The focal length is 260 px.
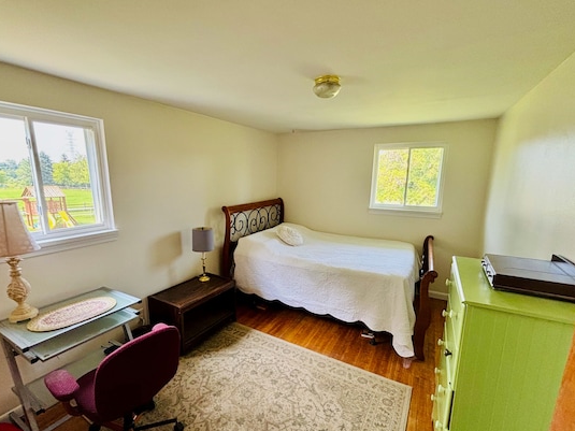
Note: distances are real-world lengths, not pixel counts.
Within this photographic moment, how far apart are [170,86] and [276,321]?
259 cm

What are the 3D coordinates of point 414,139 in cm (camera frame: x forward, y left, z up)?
(375, -169, 101)

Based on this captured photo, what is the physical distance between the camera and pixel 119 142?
2.29 metres

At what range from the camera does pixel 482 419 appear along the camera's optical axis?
1046mm

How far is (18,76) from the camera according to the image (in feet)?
5.47

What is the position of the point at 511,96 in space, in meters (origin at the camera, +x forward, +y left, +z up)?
(2.39, -1.85, 0.98)

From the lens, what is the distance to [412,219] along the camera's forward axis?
3837 millimetres

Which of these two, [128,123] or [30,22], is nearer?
[30,22]

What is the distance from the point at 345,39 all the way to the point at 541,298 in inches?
55.2

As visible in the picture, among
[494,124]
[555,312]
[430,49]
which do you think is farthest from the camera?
[494,124]

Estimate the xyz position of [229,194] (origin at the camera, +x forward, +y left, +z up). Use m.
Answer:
(3.57, 0.81, 0.28)

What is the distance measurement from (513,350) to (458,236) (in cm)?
297

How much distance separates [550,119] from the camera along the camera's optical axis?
5.78 feet

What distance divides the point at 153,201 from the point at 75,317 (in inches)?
49.6

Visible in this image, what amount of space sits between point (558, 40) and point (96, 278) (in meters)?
3.30

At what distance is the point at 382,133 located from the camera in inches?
154

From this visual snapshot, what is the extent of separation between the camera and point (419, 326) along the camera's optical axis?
2.44 m

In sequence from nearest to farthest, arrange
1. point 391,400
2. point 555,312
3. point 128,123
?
point 555,312
point 391,400
point 128,123

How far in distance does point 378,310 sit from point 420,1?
2.31 m

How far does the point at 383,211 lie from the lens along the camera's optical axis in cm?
399

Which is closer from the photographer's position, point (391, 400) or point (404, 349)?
point (391, 400)

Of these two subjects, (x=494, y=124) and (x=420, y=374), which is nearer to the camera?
(x=420, y=374)

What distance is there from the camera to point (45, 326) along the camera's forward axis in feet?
4.93
